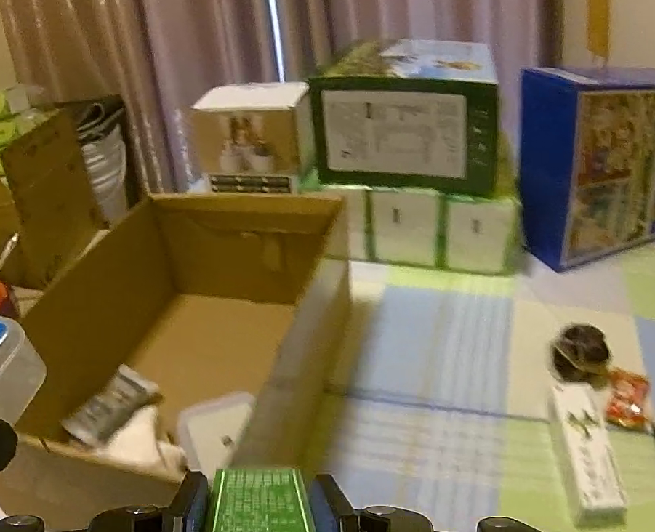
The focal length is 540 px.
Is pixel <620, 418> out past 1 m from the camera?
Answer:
no
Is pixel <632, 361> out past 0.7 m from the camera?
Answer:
no
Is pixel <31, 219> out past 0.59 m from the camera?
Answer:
yes
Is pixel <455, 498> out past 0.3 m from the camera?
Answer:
yes
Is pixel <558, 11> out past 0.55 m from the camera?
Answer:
yes
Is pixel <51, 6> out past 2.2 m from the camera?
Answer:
no
